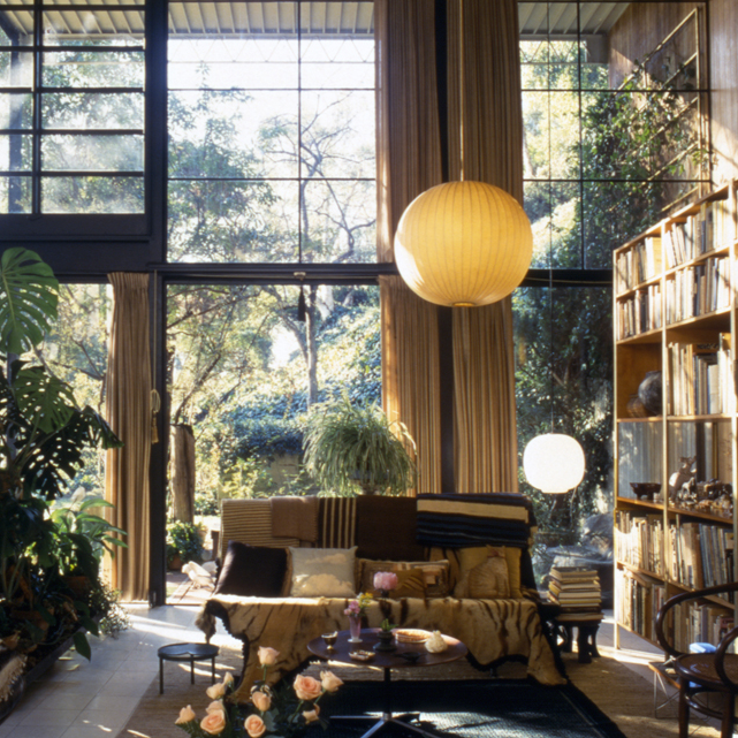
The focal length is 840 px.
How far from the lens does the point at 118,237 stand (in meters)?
6.69

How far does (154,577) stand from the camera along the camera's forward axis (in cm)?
651

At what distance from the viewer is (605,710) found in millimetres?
4346

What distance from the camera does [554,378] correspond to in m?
6.87

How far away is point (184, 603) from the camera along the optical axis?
6.69m

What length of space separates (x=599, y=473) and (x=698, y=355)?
223cm

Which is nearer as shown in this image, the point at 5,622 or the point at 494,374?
the point at 5,622

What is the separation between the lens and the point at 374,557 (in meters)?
5.35

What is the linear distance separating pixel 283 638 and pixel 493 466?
2.63 meters

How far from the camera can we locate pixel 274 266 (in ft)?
22.0

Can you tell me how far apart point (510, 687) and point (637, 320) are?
2429 millimetres

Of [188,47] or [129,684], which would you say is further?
[188,47]

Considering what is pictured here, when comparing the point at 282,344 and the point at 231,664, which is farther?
the point at 282,344

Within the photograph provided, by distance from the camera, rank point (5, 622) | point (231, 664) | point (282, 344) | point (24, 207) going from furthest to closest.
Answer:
point (282, 344), point (24, 207), point (231, 664), point (5, 622)

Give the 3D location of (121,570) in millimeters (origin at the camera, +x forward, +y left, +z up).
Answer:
(6439, 1966, -1601)

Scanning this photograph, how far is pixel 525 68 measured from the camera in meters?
7.20

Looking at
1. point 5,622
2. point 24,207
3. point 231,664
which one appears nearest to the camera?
point 5,622

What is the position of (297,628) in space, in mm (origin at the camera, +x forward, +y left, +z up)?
(4635, 403, -1459)

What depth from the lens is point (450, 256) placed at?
3.35m

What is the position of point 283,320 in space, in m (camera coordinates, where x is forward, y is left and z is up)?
(9.18, 0.94, 0.53)

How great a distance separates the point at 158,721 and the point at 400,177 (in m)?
4.49

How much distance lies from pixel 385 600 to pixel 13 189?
467 cm

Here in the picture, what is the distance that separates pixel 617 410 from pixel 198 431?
505 cm
